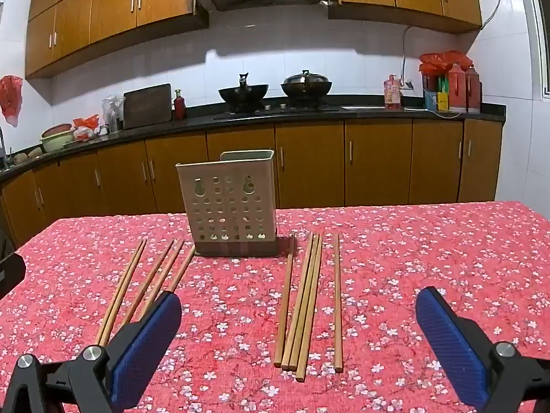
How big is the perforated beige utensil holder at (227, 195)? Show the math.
Physical span ≈ 15.7 cm
Edge pixels: (225, 152), (228, 256)
Span in the image = √((228 − 225)² + (256 − 152)²) = 104 px
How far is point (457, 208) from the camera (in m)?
0.549
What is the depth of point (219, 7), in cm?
156.4
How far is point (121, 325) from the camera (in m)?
0.262
